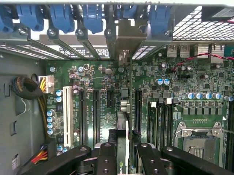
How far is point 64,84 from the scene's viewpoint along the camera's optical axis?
0.693ft

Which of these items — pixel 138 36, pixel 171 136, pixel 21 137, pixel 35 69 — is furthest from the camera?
pixel 171 136

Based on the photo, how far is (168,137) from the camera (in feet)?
0.712

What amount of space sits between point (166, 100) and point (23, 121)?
0.184 metres

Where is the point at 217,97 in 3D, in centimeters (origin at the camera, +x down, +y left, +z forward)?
(1.2, -14.7, 20.8)

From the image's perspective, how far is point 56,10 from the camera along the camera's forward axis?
85 mm

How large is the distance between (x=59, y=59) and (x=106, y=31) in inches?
4.78

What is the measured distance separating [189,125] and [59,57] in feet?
0.686

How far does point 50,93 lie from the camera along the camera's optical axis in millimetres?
210

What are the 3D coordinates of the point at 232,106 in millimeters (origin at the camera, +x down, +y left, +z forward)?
(26, -174, 214)

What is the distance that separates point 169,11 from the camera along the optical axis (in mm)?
85

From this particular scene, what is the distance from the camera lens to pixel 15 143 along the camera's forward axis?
15.8cm

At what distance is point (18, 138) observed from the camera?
0.163m

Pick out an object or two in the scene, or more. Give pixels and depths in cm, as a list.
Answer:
- gpu (122,146): 12.8 cm

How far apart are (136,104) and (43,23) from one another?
0.155 meters

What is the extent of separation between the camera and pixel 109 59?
0.686 feet

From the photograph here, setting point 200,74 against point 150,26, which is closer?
point 150,26

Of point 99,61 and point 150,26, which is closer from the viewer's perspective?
point 150,26
